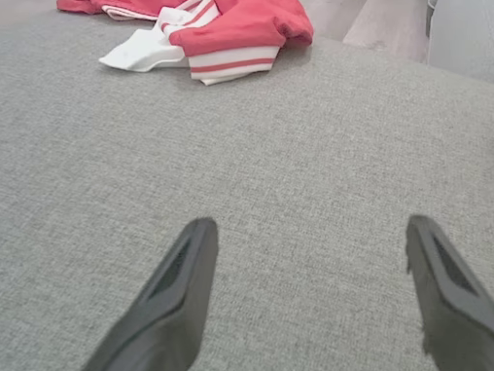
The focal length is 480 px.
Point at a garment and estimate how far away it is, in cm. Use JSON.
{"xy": [203, 32], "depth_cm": 29.7}
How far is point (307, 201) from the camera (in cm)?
23.3
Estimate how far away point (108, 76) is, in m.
0.298
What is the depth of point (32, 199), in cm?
20.6
